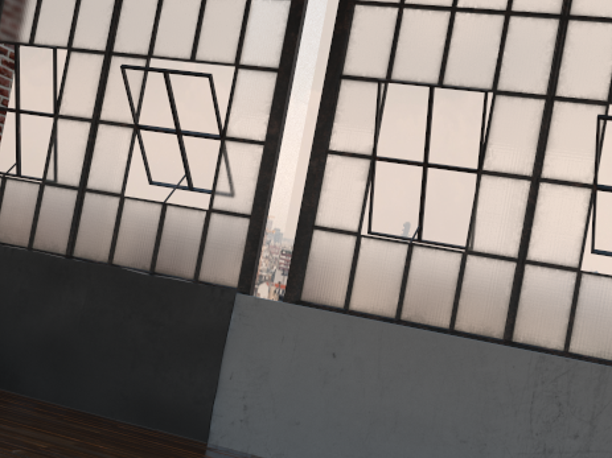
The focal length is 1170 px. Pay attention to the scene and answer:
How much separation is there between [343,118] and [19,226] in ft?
7.53

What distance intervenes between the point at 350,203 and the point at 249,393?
1.24m

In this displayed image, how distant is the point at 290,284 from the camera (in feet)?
22.5

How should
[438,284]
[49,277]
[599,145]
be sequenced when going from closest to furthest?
[599,145], [438,284], [49,277]

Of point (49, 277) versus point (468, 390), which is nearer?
point (468, 390)

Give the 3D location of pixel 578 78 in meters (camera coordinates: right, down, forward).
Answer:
(1.45, -0.81, 6.47)

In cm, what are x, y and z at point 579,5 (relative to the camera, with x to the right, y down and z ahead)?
(147, -121, 651)

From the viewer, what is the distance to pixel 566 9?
6.50m

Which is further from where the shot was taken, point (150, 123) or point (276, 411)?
point (150, 123)

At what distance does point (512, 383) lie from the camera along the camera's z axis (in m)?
6.26

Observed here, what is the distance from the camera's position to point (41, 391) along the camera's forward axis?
7190 millimetres

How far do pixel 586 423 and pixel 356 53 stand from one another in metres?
2.44

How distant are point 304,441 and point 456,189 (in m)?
1.65

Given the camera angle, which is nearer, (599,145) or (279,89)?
(599,145)

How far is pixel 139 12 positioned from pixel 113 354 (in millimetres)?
2195

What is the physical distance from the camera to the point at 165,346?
22.8 feet

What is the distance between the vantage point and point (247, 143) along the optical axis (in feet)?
23.2

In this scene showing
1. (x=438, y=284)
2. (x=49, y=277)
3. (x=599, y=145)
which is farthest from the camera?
(x=49, y=277)

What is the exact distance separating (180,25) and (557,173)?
251 centimetres

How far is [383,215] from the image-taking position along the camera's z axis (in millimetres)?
6868

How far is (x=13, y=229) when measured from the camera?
7.59 metres

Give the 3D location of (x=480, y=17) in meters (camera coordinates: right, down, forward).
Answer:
(0.97, -1.19, 6.69)

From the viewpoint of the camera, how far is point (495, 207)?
654cm
